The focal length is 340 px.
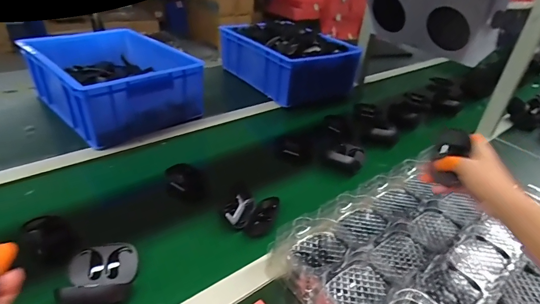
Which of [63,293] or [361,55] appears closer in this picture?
[63,293]

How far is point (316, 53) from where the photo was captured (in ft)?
3.220

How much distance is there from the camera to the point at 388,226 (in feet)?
1.752

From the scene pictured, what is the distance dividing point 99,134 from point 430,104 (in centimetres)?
94.4

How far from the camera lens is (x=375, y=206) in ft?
1.889

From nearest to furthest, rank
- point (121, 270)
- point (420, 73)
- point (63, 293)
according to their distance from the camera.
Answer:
point (63, 293) → point (121, 270) → point (420, 73)

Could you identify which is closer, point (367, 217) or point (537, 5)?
point (367, 217)

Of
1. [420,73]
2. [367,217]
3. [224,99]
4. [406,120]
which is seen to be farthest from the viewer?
[420,73]

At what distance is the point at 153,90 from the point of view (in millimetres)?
753

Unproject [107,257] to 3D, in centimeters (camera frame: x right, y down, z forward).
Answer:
(-23.0, 15.0, 48.2)

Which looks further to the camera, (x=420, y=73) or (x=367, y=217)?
(x=420, y=73)

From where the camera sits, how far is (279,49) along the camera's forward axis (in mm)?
992

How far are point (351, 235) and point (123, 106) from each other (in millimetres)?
526

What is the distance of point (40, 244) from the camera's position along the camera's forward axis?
1.664ft

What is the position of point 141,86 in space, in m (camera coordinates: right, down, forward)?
(-0.276, -0.140, 0.731)

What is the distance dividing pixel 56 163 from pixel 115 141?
11.8 centimetres

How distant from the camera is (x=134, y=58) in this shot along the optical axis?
1024mm

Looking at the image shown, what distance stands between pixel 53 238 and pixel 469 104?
1.352 m

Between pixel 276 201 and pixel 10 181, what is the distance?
497 millimetres

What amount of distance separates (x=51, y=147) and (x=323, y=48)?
777 mm

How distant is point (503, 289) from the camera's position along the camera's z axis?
462 mm

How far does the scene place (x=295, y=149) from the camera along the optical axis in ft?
2.665

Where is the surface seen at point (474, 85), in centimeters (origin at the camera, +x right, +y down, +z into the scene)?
(72.4, -23.4, 120.5)
